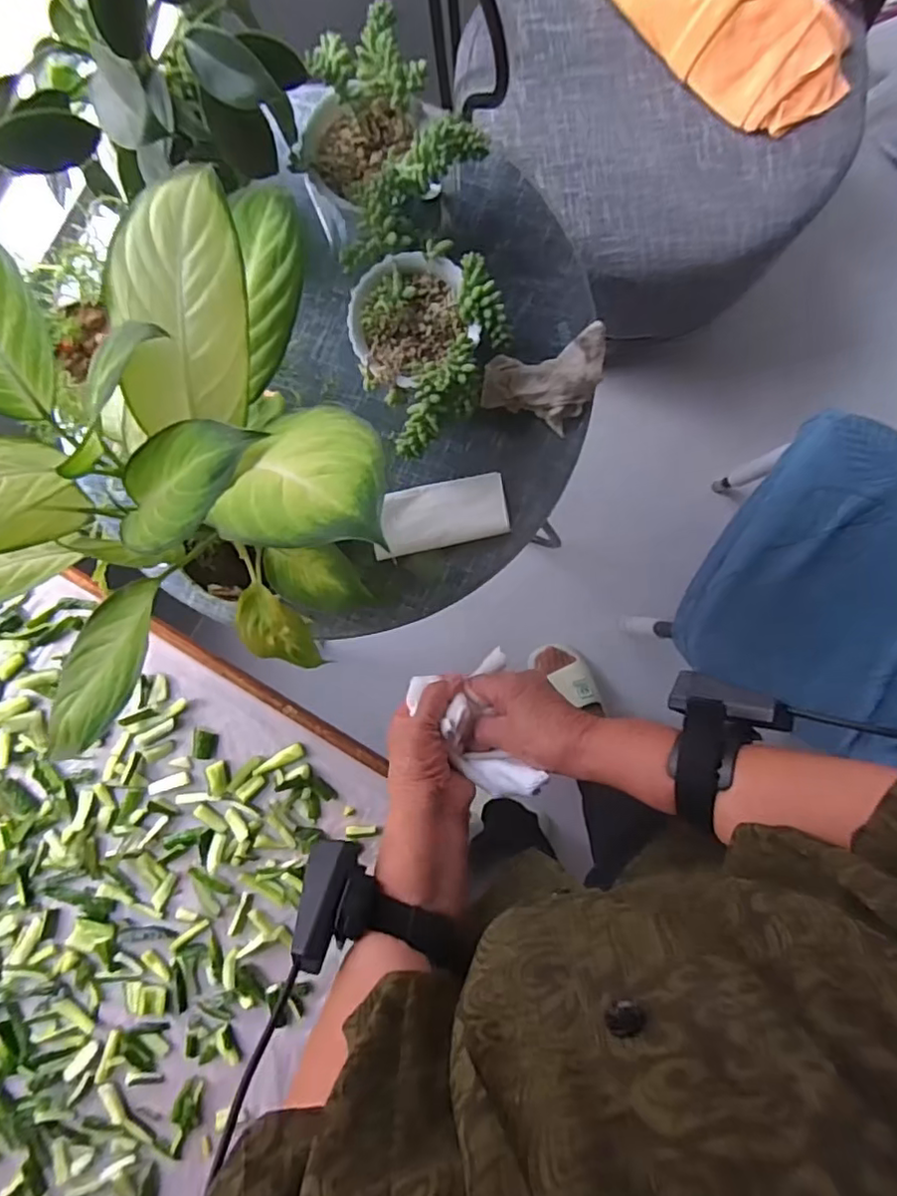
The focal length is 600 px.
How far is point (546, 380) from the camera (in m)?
0.59
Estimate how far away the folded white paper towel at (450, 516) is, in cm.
61.4
